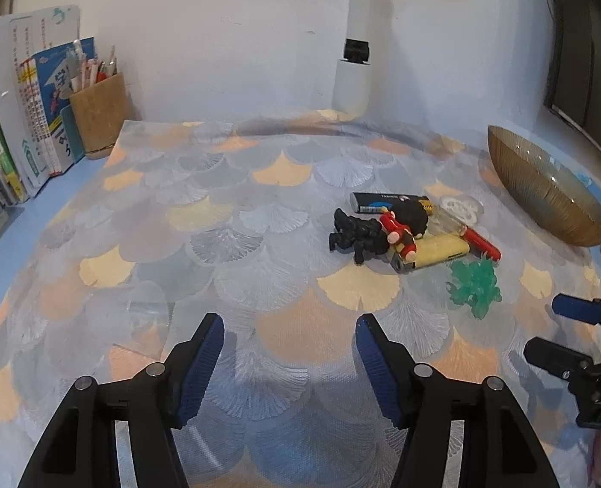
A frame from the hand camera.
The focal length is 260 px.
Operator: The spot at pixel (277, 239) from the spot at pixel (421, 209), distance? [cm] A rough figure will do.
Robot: 12 centimetres.
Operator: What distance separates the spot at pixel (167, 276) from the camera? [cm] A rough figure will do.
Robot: 16 centimetres.
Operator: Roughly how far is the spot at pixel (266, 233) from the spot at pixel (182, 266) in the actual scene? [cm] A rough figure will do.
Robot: 7 centimetres.
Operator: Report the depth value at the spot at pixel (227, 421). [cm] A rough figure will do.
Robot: 10 centimetres.
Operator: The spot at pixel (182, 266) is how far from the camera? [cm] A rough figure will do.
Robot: 17 centimetres.
